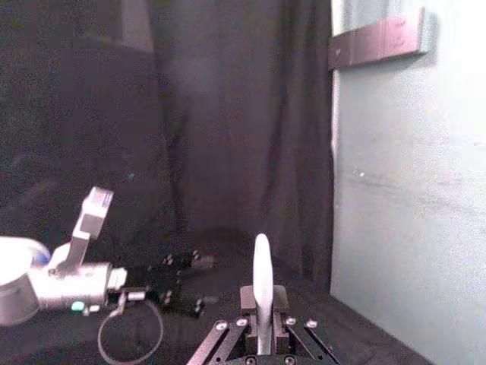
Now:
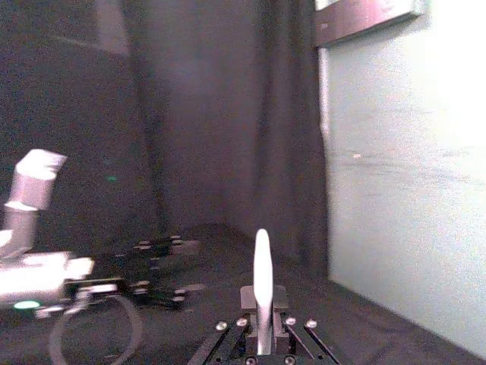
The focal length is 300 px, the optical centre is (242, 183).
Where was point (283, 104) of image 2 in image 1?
[296, 122]
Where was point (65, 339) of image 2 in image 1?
[100, 332]
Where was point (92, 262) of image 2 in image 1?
[126, 273]
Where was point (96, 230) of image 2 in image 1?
[119, 231]
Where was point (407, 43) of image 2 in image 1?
[414, 77]
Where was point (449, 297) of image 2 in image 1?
[438, 312]
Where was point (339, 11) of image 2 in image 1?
[352, 40]
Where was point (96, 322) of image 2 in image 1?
[124, 319]
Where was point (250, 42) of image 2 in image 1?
[267, 63]
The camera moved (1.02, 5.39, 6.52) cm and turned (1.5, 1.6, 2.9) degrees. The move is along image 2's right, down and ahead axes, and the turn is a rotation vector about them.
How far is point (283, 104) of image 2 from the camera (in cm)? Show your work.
In image 1: (296, 122)
Lens distortion: small
Corrected for the turn = (296, 122) rotated by (-1.5, -1.6, -2.9) degrees = (284, 128)
Shift in y = 128 - 104 = 24 px
Pixels from centre = 128 - 183 = -55 px
Depth = (focal length * move down - pixels from centre * move ahead) / shift = (300 * 5.39 - (-55) * 6.52) / 24 = (1617 - (-358.6)) / 24 = 1975.6 / 24 = 82.3 cm
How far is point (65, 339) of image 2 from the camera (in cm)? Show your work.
In image 1: (100, 332)
Lens distortion: small
Corrected for the turn = (100, 332) rotated by (-1.5, -1.6, -2.9) degrees = (96, 351)
Shift in x = 96 - 65 = 31 px
Pixels from centre = 96 - 242 = -146 px
Depth = (focal length * move right - pixels from centre * move ahead) / shift = (300 * 1.02 - (-146) * 6.52) / 31 = (306 - (-951.92)) / 31 = 1257.92 / 31 = 40.6 cm
